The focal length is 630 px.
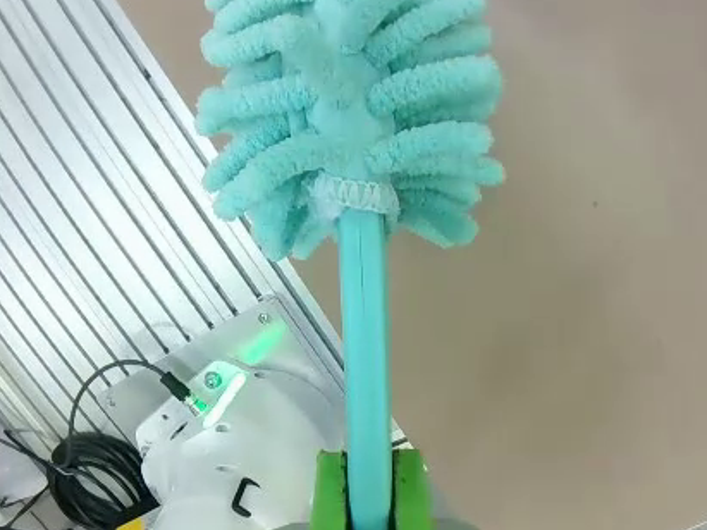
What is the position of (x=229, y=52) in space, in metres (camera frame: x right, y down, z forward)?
(-0.027, -0.047, 0.132)

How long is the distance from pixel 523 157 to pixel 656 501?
26.6cm

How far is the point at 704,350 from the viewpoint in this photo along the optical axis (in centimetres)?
34.6

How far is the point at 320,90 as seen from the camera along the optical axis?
124mm

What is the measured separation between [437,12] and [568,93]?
216 mm

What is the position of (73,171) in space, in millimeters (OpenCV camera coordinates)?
(-263, -92, 551)

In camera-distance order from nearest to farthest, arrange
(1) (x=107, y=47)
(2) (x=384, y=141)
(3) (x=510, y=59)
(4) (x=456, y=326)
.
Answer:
(2) (x=384, y=141) → (3) (x=510, y=59) → (4) (x=456, y=326) → (1) (x=107, y=47)

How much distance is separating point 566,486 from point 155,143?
43.0 cm

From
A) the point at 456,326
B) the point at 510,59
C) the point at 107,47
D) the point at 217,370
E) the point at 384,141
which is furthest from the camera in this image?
the point at 217,370

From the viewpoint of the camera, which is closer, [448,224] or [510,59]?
[448,224]

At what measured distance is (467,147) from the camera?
129 mm

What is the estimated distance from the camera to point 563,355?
1.212ft

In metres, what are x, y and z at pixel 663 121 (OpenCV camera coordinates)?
(0.166, -0.079, 0.305)

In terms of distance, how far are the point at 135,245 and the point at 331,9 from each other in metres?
0.49

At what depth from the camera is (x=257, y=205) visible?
0.445 ft

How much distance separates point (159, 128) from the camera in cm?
51.6

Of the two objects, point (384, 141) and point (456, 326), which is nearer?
point (384, 141)

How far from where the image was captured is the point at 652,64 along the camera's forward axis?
295mm

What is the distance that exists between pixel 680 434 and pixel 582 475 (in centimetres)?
7.4

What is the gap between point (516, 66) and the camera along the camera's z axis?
1.029 ft

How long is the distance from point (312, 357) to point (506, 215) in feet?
0.88

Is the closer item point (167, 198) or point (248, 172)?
point (248, 172)

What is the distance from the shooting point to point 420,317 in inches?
15.03
